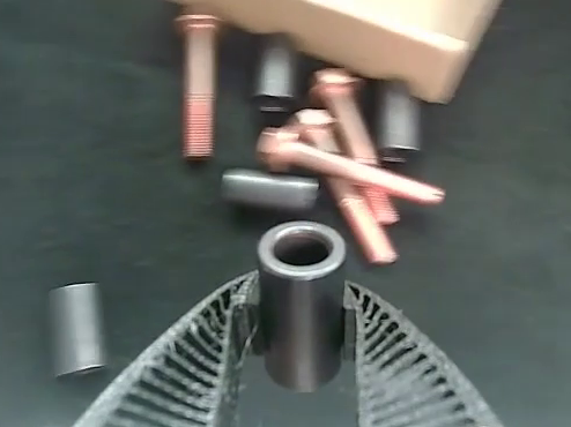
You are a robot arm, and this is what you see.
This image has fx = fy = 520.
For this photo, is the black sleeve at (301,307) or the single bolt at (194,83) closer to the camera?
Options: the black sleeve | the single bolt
the black sleeve

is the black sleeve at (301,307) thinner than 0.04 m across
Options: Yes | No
Yes

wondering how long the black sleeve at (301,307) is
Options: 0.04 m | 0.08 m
0.04 m

